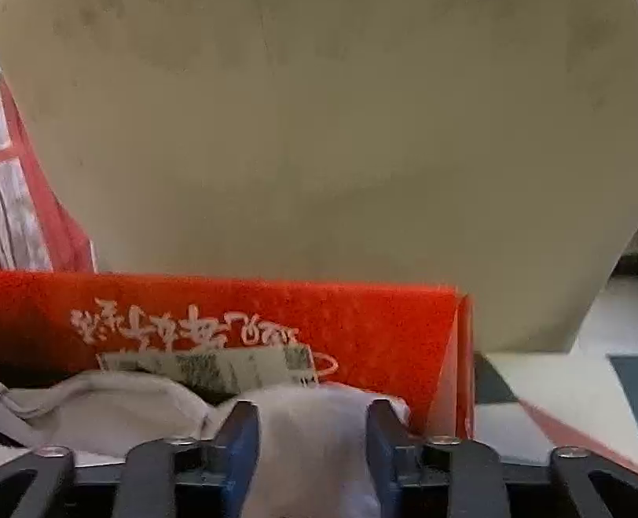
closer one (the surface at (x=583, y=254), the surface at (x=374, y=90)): The surface at (x=374, y=90).
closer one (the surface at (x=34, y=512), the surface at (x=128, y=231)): The surface at (x=34, y=512).
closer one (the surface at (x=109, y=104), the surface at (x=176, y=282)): The surface at (x=176, y=282).
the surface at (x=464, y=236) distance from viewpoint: 36.2 cm.
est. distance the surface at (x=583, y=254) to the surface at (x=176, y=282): 28.3 cm.
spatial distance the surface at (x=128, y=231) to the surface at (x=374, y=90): 21.7 cm.
